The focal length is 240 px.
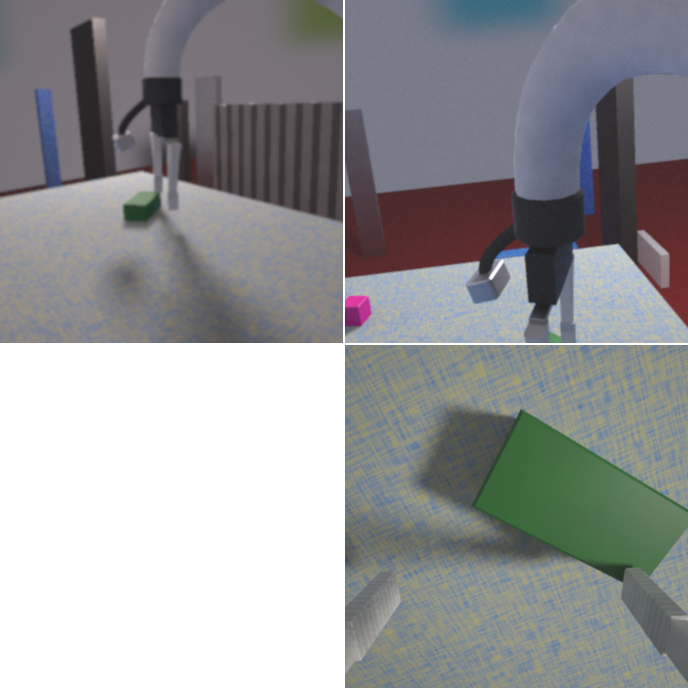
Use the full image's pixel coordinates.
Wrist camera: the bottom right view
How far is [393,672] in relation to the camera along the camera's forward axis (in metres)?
0.159

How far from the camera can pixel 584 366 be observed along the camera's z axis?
0.114m

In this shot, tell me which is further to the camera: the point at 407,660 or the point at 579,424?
the point at 407,660

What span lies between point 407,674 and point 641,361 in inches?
9.01

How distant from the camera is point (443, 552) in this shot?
13.7 cm

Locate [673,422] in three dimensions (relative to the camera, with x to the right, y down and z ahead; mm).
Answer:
(80, -48, 124)

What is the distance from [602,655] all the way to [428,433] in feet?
0.580

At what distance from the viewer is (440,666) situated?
0.160m

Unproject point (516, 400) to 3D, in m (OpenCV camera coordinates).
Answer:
(0.000, -0.056, 0.116)

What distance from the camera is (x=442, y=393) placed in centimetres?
11.4

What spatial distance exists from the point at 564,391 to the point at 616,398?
2.6 centimetres

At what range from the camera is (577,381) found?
0.116 meters

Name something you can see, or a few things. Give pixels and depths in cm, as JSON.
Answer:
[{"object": "block", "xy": [579, 501], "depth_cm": 10.1}]

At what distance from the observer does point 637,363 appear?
0.115 meters

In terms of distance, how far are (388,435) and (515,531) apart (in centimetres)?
8.2

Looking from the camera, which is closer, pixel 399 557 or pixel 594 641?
pixel 399 557

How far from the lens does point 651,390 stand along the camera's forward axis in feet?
0.389
